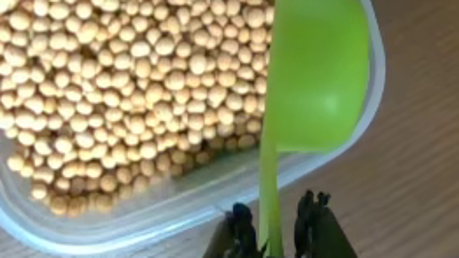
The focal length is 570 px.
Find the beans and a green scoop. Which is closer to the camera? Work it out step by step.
Beans: pixel (127, 64), depth ≈ 22.1 cm
Green scoop: pixel (319, 64), depth ≈ 12.1 cm
Depths: 12.1 < 22.1
Closer to the camera: green scoop
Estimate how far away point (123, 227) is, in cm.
20.7
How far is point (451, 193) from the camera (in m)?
0.32
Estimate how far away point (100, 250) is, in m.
0.21
